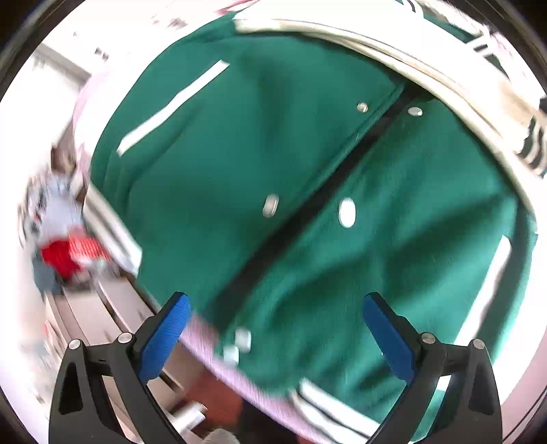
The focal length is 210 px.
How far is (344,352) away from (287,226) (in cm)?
11.4

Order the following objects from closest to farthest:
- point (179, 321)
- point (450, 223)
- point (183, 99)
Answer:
point (179, 321), point (450, 223), point (183, 99)

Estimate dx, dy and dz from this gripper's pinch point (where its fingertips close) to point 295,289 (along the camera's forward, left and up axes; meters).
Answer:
(0.028, -0.015, -0.009)

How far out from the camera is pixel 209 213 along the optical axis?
16.8 centimetres

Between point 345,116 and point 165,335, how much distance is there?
0.207m

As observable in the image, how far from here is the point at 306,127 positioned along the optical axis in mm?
164

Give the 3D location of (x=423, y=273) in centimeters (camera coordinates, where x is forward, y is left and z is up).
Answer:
(13.3, -11.4, -3.1)

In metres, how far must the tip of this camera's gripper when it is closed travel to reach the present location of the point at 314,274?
0.038

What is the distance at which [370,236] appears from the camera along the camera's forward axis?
0.152 meters

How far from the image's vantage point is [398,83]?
0.157 m

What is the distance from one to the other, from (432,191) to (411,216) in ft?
0.097

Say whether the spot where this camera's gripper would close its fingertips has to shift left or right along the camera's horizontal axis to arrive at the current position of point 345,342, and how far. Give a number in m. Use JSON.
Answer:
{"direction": "right", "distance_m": 0.054}

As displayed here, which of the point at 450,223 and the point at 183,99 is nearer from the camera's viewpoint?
the point at 450,223

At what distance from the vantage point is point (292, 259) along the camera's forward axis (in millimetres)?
152

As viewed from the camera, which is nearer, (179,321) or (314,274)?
(179,321)

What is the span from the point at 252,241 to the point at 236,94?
5.95 inches

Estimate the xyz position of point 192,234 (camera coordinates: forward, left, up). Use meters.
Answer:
(0.168, 0.072, -0.001)

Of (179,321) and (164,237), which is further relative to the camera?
(164,237)

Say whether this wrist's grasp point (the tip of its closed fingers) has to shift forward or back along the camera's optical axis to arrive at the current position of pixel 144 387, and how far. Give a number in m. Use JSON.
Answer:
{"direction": "back", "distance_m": 0.090}

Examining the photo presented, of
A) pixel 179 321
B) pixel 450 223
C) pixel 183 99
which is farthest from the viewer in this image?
pixel 183 99

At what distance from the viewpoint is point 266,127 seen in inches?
6.58

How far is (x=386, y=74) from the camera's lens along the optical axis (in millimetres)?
160

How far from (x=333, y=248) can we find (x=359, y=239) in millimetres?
22

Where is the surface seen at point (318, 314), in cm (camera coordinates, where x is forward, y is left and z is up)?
(15.1, -3.1, -6.2)

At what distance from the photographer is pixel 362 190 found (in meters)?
0.151

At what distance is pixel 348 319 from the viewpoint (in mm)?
146
